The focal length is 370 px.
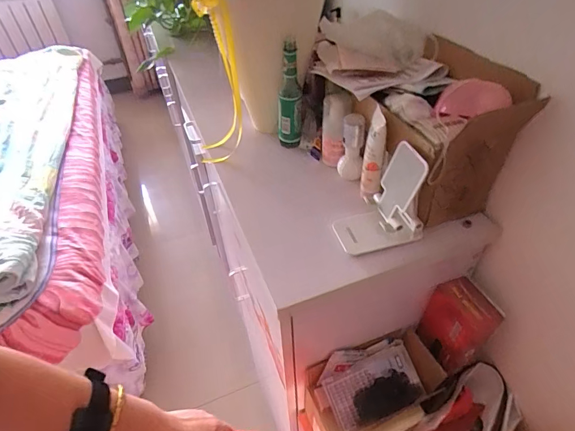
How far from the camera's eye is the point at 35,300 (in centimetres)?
90.0

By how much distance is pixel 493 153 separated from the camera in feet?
1.464

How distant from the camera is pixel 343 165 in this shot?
60.2 centimetres

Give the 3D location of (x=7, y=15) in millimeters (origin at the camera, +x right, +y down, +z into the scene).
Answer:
(-1642, -1174, 2195)

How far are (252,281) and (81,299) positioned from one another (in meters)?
0.461

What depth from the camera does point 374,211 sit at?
1.639 ft

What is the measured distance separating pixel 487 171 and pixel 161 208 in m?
1.833

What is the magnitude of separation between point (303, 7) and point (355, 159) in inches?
14.54

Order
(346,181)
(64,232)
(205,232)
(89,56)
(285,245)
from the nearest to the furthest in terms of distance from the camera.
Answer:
(346,181) → (285,245) → (64,232) → (205,232) → (89,56)

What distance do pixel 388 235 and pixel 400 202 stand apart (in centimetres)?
5.1

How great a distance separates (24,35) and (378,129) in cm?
268.1

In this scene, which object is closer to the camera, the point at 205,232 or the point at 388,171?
the point at 388,171

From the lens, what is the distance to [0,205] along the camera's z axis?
107.7 cm

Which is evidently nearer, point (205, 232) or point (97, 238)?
point (97, 238)

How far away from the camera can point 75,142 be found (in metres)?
1.485

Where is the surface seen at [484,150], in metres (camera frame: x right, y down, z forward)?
(0.230, -0.076, 0.436)

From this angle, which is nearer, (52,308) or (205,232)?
(52,308)

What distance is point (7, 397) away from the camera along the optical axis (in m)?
0.325

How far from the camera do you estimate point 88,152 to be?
1.455 metres

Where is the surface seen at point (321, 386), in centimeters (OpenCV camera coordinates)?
(5.1, 26.0, 56.7)

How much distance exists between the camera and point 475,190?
19.25 inches

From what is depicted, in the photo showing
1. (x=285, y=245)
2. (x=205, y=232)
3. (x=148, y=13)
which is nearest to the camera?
(x=285, y=245)

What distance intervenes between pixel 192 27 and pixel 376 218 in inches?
42.82
